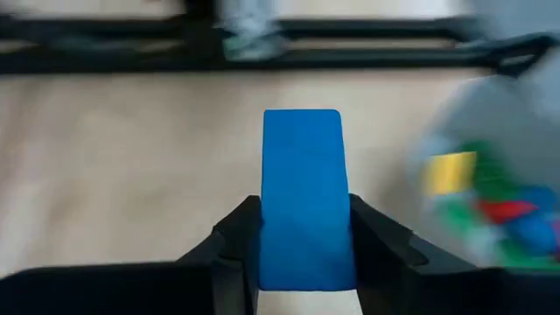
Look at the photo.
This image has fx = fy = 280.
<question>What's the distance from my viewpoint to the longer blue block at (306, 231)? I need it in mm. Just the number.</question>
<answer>89</answer>
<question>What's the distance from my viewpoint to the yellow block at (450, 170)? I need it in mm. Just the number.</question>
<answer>273</answer>
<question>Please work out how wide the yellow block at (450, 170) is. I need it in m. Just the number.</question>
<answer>0.047</answer>
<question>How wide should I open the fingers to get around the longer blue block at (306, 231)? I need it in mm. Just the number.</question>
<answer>29</answer>
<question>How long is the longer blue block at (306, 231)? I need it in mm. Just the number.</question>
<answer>64</answer>
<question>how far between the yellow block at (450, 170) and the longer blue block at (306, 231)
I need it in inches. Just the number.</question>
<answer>9.5</answer>
